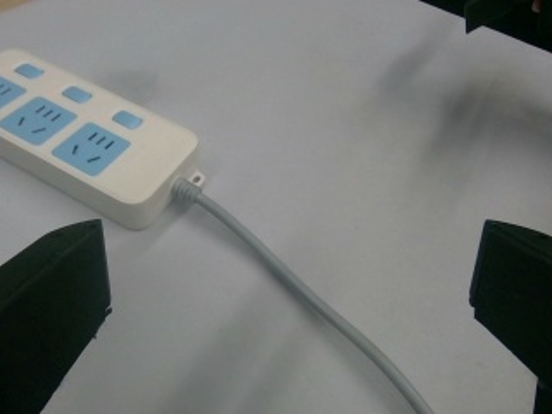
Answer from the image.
> what depth is the spot at pixel column 94, row 290 at
In cm, please. A rough figure will do. Don't use digits.
Eight centimetres.
> depth of the spot at pixel column 426, row 276
In cm, please. A rough figure will do. Don't use digits.
Twenty-four centimetres.
> Work out how far the spot at pixel column 278, row 28 is from the spot at pixel column 126, row 42. In cm, please. A rough figure will do. Don't use digits.
Sixteen centimetres.
> By how much does the camera's distance to the spot at pixel column 278, row 28 exceed its distance to the spot at pixel column 42, row 290, in cm? A rough figure will do. Don't use digits.
Thirty-four centimetres.
